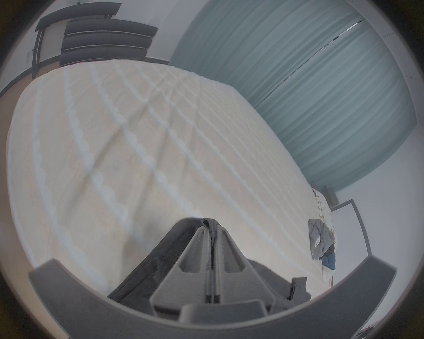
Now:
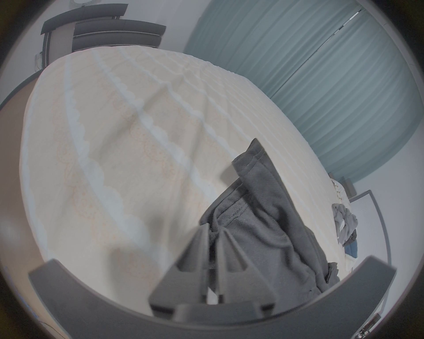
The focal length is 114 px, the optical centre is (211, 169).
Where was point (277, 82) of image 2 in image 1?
[265, 91]
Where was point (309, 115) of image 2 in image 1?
[294, 125]
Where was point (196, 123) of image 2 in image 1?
[148, 172]
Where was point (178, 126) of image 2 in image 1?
[128, 181]
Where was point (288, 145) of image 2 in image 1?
[262, 168]
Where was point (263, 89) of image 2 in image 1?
[250, 98]
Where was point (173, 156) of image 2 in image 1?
[121, 217]
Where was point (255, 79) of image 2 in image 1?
[243, 87]
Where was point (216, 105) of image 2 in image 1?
[178, 139]
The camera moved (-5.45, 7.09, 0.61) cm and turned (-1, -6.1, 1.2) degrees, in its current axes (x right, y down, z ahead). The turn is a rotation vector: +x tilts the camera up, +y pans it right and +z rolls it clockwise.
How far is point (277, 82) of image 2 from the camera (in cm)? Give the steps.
In image 1: (265, 91)
Lens distortion: too large to triangulate
Depth by eye ≈ 105.4 cm
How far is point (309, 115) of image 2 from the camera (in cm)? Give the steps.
In image 1: (294, 125)
Lens distortion: too large to triangulate
Depth by eye ≈ 103.7 cm
